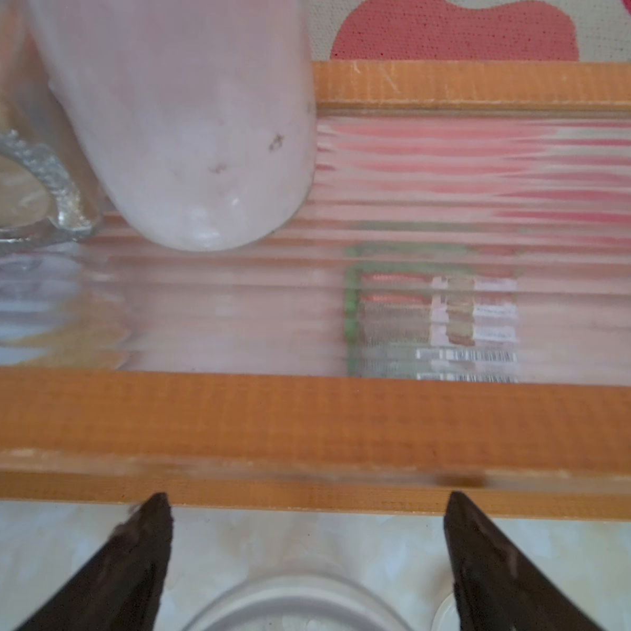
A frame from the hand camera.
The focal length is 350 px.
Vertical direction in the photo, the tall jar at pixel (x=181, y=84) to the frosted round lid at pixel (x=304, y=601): down.
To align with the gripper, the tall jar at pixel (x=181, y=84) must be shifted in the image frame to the right.
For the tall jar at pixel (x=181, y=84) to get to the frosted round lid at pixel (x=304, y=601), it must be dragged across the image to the right.
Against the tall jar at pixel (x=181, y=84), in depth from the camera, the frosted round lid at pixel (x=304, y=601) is farther.
